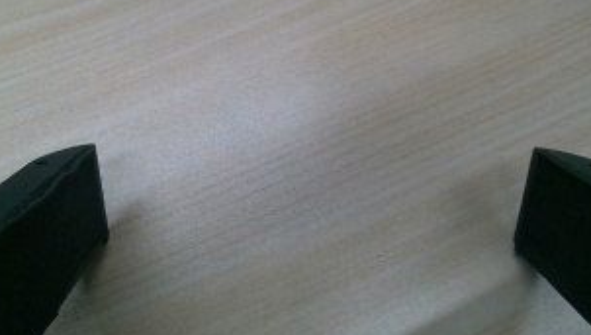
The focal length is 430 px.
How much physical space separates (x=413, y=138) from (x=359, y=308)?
4.5 cm

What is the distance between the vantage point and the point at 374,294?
0.095m

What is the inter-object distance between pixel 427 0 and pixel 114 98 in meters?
0.096

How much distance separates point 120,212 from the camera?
0.323ft

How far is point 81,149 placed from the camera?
83mm

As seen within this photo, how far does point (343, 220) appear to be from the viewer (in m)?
0.101

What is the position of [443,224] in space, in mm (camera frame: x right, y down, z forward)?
(34, 13, 102)

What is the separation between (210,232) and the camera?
0.098m

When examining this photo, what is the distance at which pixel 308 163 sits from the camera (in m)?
0.106

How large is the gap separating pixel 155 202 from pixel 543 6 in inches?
4.98

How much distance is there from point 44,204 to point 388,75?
0.293ft

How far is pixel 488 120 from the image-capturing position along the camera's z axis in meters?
0.114

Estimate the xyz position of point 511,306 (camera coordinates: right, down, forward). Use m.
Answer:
(0.047, 0.030, 0.096)

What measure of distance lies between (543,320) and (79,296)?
0.100 meters

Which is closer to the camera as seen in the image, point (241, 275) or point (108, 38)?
point (241, 275)

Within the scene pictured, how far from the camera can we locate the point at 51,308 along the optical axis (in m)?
0.070

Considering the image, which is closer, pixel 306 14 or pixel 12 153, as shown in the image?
pixel 12 153

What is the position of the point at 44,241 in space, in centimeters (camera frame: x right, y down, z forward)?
(-4.1, 1.2, 6.8)

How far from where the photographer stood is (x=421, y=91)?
11.6cm

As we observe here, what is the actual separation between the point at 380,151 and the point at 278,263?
0.038 m
